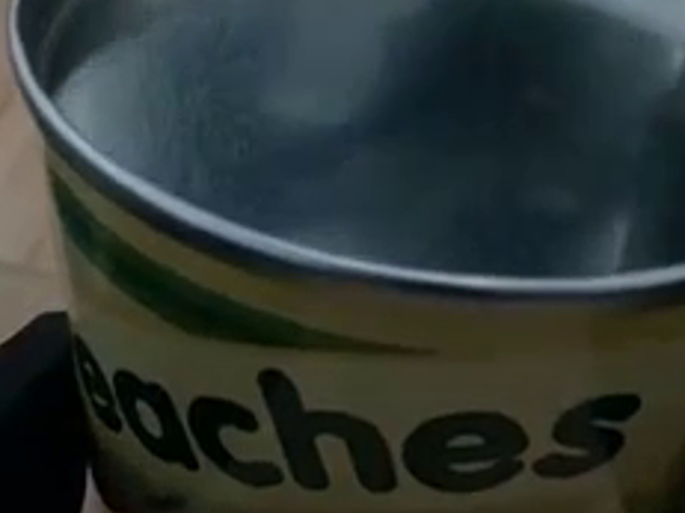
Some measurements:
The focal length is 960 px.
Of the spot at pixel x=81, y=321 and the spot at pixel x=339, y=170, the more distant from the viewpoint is the spot at pixel x=339, y=170.
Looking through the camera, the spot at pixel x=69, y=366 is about 9 cm away.
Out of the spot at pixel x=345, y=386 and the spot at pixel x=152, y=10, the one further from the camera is the spot at pixel x=152, y=10.
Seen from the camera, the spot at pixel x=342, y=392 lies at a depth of 7 cm.
